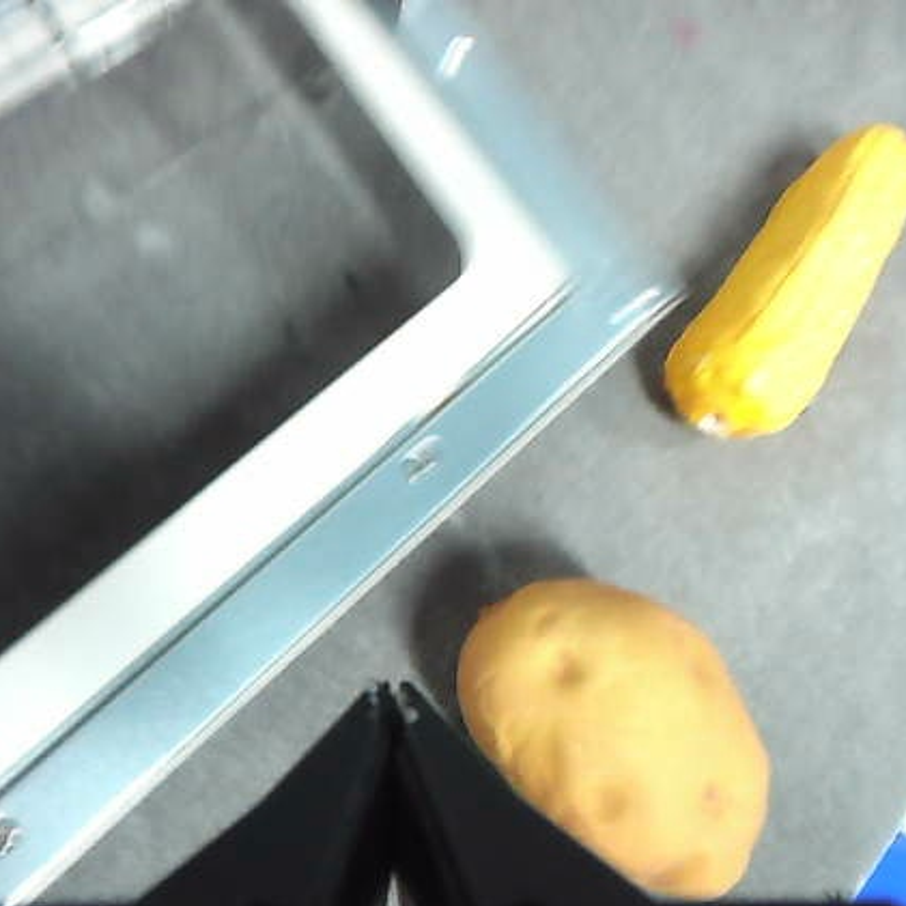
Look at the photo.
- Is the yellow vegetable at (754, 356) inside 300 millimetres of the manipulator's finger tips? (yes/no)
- Yes
